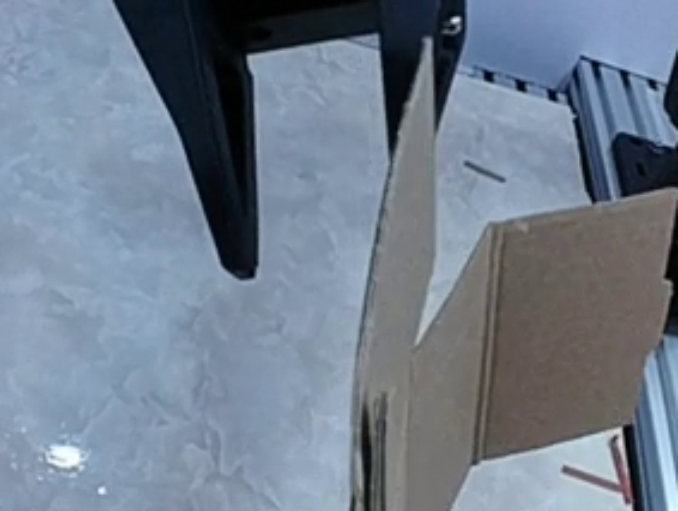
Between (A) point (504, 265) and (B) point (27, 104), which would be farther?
(B) point (27, 104)

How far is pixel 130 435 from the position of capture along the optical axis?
37.5 cm

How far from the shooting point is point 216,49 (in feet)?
0.643

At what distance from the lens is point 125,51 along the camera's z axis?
0.569 metres

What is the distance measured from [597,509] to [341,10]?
304 millimetres

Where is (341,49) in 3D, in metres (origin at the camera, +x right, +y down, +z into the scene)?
(0.002, -0.158, 0.637)

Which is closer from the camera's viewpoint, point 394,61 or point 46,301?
point 394,61

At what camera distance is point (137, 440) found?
374 millimetres

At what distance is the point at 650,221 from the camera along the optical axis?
0.234m

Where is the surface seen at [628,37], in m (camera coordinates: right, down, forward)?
(0.261, -0.193, 0.713)

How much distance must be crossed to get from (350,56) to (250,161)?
0.448 m

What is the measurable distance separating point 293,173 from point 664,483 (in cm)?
28.8

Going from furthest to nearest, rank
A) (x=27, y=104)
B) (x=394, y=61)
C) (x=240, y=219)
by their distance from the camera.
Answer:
(x=27, y=104) > (x=240, y=219) > (x=394, y=61)

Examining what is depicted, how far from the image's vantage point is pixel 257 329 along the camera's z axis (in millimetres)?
436

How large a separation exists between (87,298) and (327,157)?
194 mm

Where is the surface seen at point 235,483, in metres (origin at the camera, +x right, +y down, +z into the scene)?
(-0.046, 0.103, 0.373)

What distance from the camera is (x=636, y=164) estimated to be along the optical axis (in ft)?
2.016

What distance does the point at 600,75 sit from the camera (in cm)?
72.0

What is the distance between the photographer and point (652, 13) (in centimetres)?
69.1

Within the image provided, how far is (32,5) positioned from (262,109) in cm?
19.4

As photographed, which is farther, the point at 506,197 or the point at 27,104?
the point at 506,197

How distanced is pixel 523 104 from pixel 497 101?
0.024 metres

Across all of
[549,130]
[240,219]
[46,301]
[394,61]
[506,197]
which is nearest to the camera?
[394,61]
